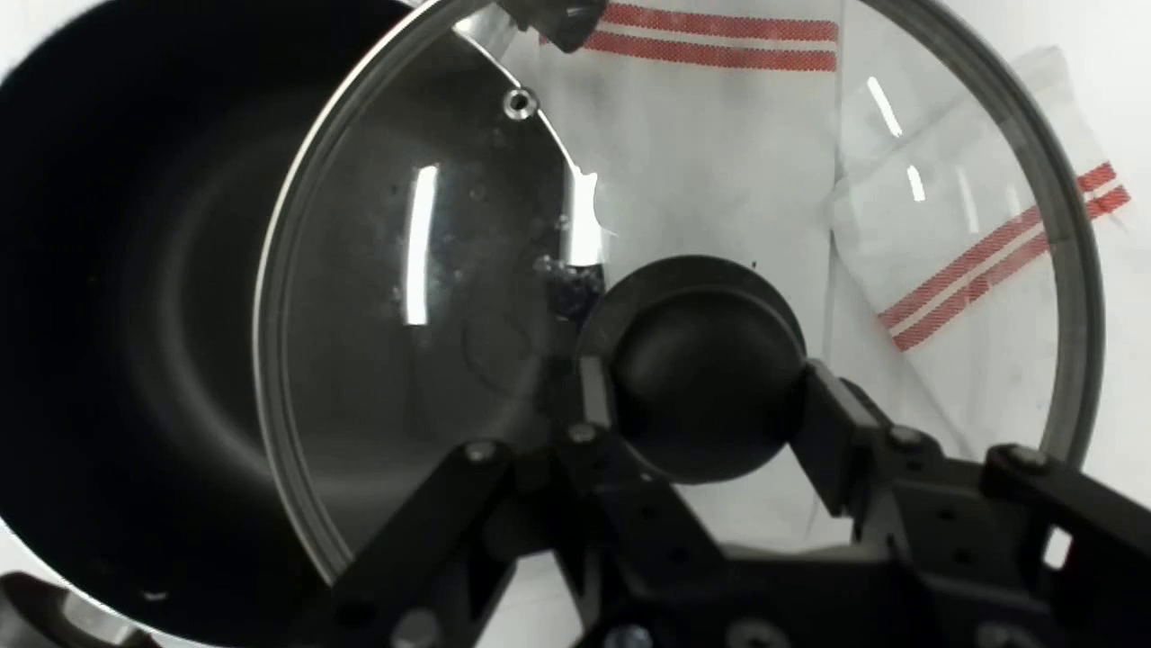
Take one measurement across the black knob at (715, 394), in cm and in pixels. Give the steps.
Real span ≈ 5.7 cm
Edges: (657, 261), (749, 472)
Apparent span = √((749 - 657)² + (472 - 261)²) = 230 px
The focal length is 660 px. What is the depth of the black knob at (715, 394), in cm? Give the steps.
Depth = focal length · real span / apparent span = 660 · 5.7 / 230 = 16.4 cm
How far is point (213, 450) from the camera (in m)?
0.341
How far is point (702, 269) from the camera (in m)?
0.167
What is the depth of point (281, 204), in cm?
19.8
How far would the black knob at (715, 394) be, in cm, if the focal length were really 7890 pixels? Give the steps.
Depth = focal length · real span / apparent span = 7890 · 5.7 / 230 = 195.5 cm
